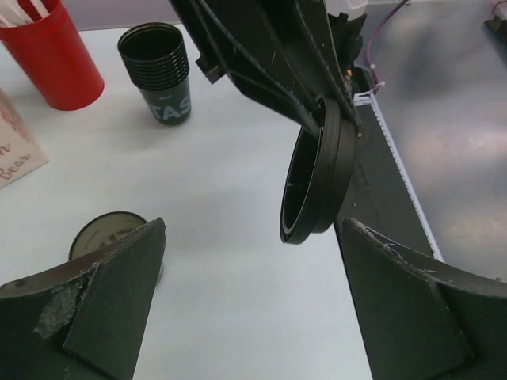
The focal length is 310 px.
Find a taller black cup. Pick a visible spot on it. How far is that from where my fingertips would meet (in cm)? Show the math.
Where the fingertips would meet: at (252, 229), depth ≈ 14.9 cm
Taller black cup: at (152, 47), depth ≈ 45.8 cm
Ahead = object depth - fingertip depth = 45.8 - 14.9 = 30.9 cm
Right of the fingertips ≈ -15.3 cm
Down from the fingertips ≈ -23.5 cm
Total distance = √(ahead² + right² + down²) = √(30.9² + (-15.3)² + (-23.5)²) = 41.7 cm
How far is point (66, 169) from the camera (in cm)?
48.0
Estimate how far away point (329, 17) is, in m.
0.426
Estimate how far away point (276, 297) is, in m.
0.387
